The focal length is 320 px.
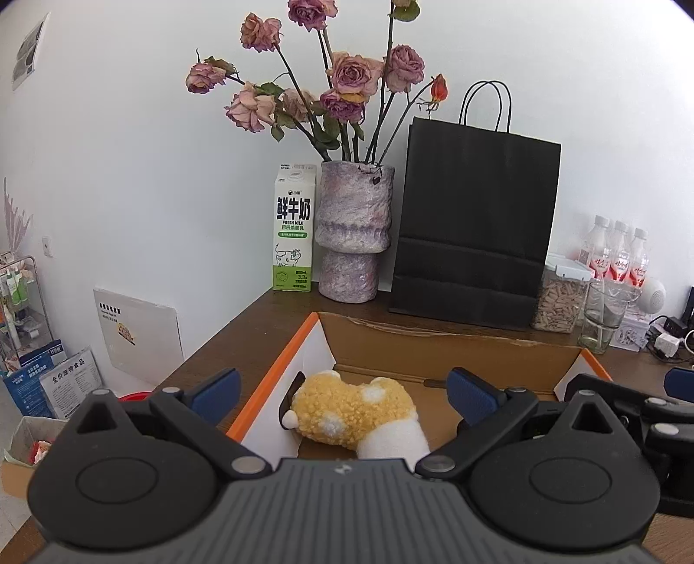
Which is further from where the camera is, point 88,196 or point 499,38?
point 88,196

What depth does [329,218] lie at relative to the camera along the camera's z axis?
1.721 ft

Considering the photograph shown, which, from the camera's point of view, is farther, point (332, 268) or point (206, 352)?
point (332, 268)

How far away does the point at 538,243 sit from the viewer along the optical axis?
0.46 m

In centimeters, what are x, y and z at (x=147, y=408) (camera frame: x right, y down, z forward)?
(-6.1, 3.7, 8.2)

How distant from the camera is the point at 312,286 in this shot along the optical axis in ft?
2.11

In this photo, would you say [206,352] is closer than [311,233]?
Yes

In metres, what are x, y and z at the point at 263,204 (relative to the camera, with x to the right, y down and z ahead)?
(-0.175, -0.185, 0.667)

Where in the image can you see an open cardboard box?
(456, 352)

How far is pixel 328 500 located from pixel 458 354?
12.83 inches

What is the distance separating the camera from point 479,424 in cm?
7.5

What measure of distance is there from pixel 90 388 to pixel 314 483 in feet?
4.86

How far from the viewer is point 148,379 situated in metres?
0.97

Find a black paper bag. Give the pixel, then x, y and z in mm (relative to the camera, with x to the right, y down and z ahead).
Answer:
(473, 226), at (208, -103, 486)

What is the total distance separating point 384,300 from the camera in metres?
0.60

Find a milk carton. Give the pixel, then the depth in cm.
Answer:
(294,230), 57.0 cm

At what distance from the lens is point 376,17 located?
477 mm

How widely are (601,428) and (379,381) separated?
0.21m

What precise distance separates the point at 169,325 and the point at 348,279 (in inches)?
23.73

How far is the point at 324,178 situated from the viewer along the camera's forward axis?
0.52 m
